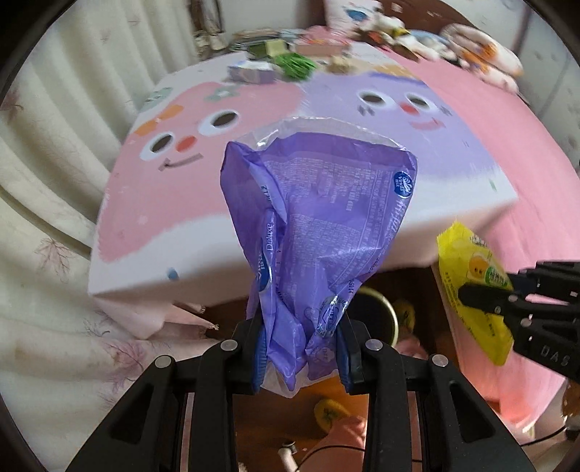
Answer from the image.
Q1. For my depth test, please say which of the point at (x=233, y=187) and the point at (x=258, y=321) is the farther object.
A1. Checking the point at (x=233, y=187) against the point at (x=258, y=321), the farther from the camera turns out to be the point at (x=233, y=187).

Q2. If I'm looking through this camera, how far away is the purple plastic wrapper at pixel (x=319, y=217) (cm)?
A2. The camera is separated from the purple plastic wrapper at pixel (x=319, y=217) by 11 centimeters.

Q3. Looking at this photo, what's the depth of the point at (x=222, y=59) (cm)?
A3. The point at (x=222, y=59) lies at roughly 46 centimeters from the camera.

Q4. Between the point at (x=296, y=433) and the point at (x=317, y=227), what's closest to the camera?
A4. In the depth comparison of the point at (x=296, y=433) and the point at (x=317, y=227), the closer one is the point at (x=317, y=227).

Q5. How far off is the point at (x=332, y=410) from whoever took this picture (cm)?
A5. The distance from the camera to the point at (x=332, y=410) comes out to 60 centimeters.

Q6. Please determine how far apart the point at (x=258, y=321) and the purple plastic wrapper at pixel (x=319, y=217) are. [cm]
A6. Between the point at (x=258, y=321) and the purple plastic wrapper at pixel (x=319, y=217), the distance is 6 centimeters.

Q7. Camera distance of the point at (x=155, y=105) (cm)?
A7. The point at (x=155, y=105) is at a depth of 38 centimeters.

Q8. So how far is the point at (x=233, y=187) from the point at (x=155, y=105) (cm)?
A8. The actual distance between the point at (x=233, y=187) and the point at (x=155, y=105) is close to 50 centimeters.

